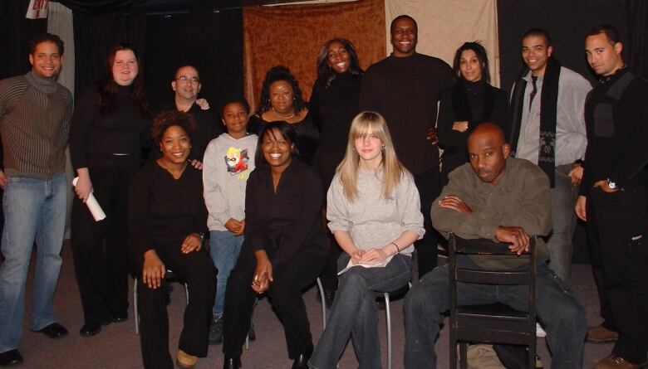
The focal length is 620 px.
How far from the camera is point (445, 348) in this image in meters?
3.77

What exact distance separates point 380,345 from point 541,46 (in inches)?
82.6

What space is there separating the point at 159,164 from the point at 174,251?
0.54 meters

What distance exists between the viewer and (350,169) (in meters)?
3.50

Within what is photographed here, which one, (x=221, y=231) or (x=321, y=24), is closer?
(x=221, y=231)

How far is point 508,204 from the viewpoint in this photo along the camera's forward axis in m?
3.15

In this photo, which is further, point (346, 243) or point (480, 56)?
point (480, 56)

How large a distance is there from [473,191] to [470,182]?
51 millimetres

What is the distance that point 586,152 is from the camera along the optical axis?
3564mm

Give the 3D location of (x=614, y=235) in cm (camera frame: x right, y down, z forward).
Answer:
(157, 27, 334)

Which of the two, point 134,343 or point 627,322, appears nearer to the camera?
point 627,322

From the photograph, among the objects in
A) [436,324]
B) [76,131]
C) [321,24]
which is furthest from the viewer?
[321,24]

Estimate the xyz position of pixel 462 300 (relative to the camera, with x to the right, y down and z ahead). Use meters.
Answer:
(0.69, 0.58, 3.08)

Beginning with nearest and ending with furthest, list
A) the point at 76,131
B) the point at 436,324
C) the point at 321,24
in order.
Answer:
1. the point at 436,324
2. the point at 76,131
3. the point at 321,24

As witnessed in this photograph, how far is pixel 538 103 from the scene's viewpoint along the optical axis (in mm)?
3895

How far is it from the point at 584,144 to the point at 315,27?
10.3 ft

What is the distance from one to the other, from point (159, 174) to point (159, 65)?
3407 mm

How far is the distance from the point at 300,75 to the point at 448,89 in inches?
94.7

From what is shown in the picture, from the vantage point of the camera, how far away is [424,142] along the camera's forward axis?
4160 mm

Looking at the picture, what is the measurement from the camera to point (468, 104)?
409 centimetres

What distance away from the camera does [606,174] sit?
11.2ft

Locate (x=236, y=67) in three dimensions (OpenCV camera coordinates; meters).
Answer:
(-0.92, -1.23, 6.52)

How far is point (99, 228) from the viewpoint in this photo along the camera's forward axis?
4.01 m
